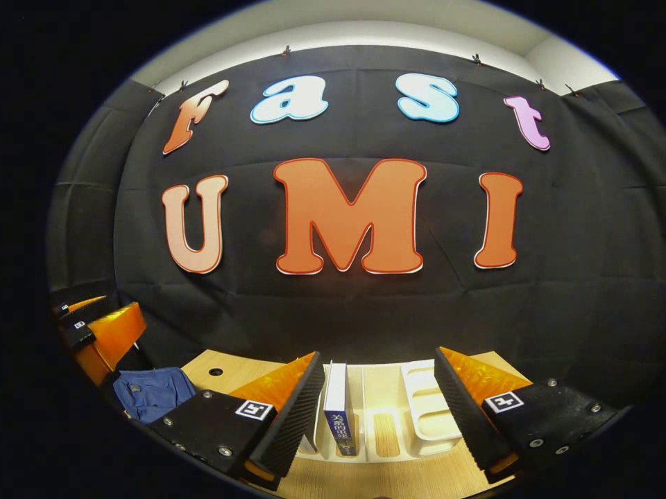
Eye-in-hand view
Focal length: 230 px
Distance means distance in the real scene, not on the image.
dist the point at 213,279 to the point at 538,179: 1.128 m
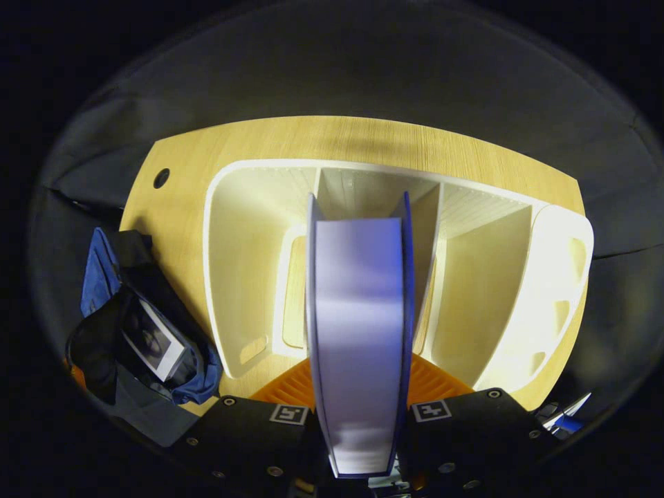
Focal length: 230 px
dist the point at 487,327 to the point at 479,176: 0.272 m
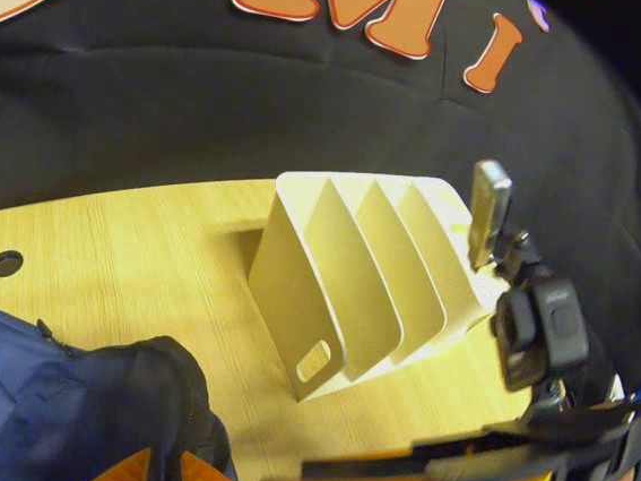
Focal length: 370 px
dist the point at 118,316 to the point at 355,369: 0.330 m
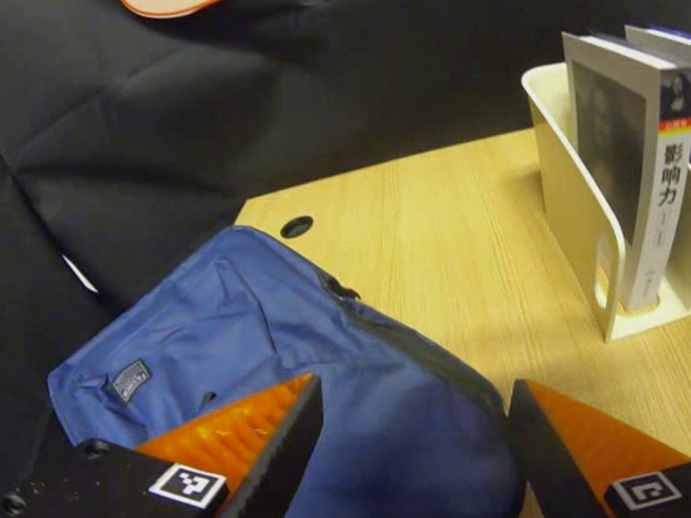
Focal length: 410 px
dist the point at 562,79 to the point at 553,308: 0.272 m
